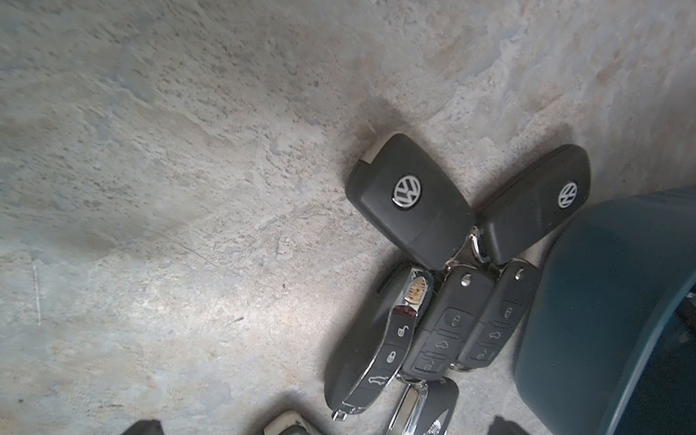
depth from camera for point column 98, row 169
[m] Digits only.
0.107
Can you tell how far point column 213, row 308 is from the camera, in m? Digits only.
0.138
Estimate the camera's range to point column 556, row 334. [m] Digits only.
0.197
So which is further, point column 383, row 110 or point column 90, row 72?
point column 383, row 110
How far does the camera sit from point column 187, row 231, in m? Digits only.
0.124
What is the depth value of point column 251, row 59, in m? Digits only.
0.115
